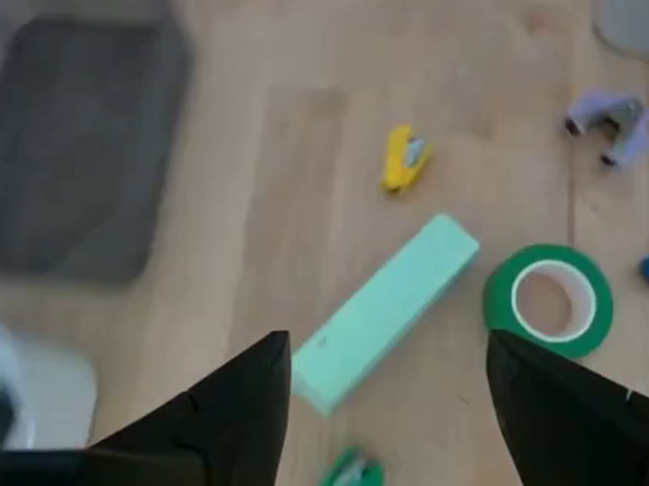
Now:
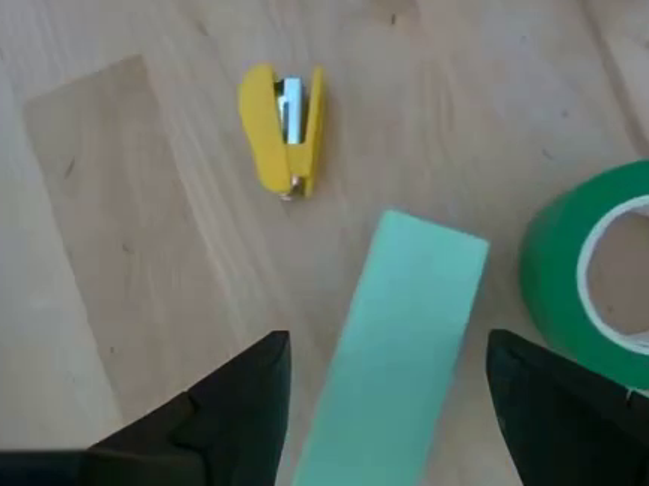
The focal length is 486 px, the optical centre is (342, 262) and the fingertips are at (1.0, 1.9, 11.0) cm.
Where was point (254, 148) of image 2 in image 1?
[388, 160]
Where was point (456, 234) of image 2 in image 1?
[466, 234]
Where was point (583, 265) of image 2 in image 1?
[516, 282]
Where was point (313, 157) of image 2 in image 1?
[412, 179]
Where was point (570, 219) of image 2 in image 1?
[517, 259]
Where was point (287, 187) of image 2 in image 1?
[393, 185]
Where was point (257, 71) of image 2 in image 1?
[403, 127]
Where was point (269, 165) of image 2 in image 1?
[391, 171]
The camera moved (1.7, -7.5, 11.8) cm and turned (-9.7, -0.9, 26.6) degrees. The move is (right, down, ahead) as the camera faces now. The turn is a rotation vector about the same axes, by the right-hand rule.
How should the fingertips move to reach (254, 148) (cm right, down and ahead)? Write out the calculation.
Same point in image 1: (388, 160)
Lens distortion: small
Corrected for the turn = (388, 160) rotated by (9.7, 0.9, -26.6) degrees = (325, 60)
Shift in y = 60 − 148 = -88 px
Pixels from centre = 60 − 262 = -202 px
Depth = (focal length × move down − pixels from centre × move ahead) / shift = (486 × (-7.5) − (-202) × 11.8) / (-88) = (-3645 − (-2383.6)) / (-88) = -1261.4 / (-88) = 14.3 cm
Right of the camera = (x − centre x) × depth / focal length = (254 − 342) × 14.3 / 486 = -2.6 cm
Down from the camera = (y − centre y) × depth / focal length = (148 − 262) × 14.3 / 486 = -3.4 cm
From the fingertips = (right, down, depth) − fingertips = (-2.6, -3.4, 14.3) − (1.0, 1.9, 11.0) = (-3.6, -5.3, 3.3) cm
If I closed now, would that point be between the fingertips? no
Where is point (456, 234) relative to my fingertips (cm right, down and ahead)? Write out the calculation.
Same point in image 1: (466, 234)
Lens distortion: small
Corrected for the turn = (466, 234) rotated by (9.7, 0.9, -26.6) degrees = (432, 95)
Shift in y = 95 − 234 = -139 px
Pixels from centre = 95 − 262 = -167 px
Depth = (focal length × move down − pixels from centre × move ahead) / shift = (486 × (-7.5) − (-167) × 11.8) / (-139) = (-3645 − (-1970.6)) / (-139) = -1674.4 / (-139) = 12.0 cm
Right of the camera = (x − centre x) × depth / focal length = (456 − 342) × 12.0 / 486 = 2.8 cm
Down from the camera = (y − centre y) × depth / focal length = (234 − 262) × 12.0 / 486 = -0.7 cm
From the fingertips = (right, down, depth) − fingertips = (2.8, -0.7, 12.0) − (1.0, 1.9, 11.0) = (1.8, -2.6, 1.0) cm
If I closed now, would that point be between the fingertips? no
